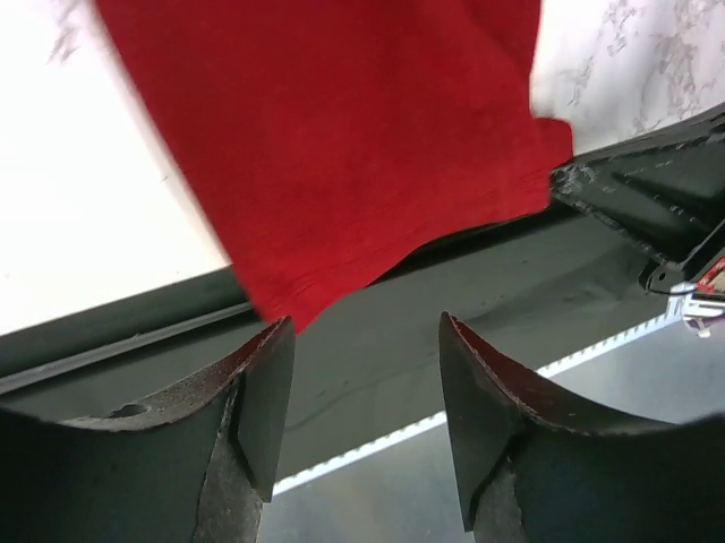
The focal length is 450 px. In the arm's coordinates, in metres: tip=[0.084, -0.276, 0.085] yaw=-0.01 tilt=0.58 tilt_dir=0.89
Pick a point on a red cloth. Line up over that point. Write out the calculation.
Red cloth: at (341, 132)
Spot straight below the gripper: (309, 257)
Offset right in the picture ≈ 0.016 m
Offset up in the picture ≈ 0.055 m
Picture right, in the arm's axes = (cos(yaw), sin(yaw)) = (cos(-0.01), sin(-0.01)) = (1.000, -0.010)
Picture up, in the arm's axes = (-sin(yaw), cos(yaw)) = (0.010, 1.000)
Move = offset right * picture right + offset up * picture up = 0.016 * (1.000, -0.010) + 0.055 * (0.010, 1.000) = (0.017, 0.055) m
Goal = tip + move = (0.084, -0.276) + (0.017, 0.055) = (0.101, -0.221) m
Length of the move = sqrt(0.017^2 + 0.055^2) = 0.058 m
Lined up before the move (within 0.02 m)? 0.058 >= 0.02, so no
